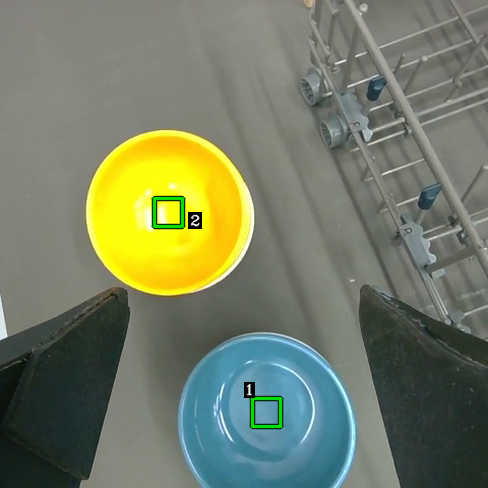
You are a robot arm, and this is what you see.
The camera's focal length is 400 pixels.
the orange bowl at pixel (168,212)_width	11.5 cm
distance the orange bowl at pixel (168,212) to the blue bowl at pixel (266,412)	16.5 cm
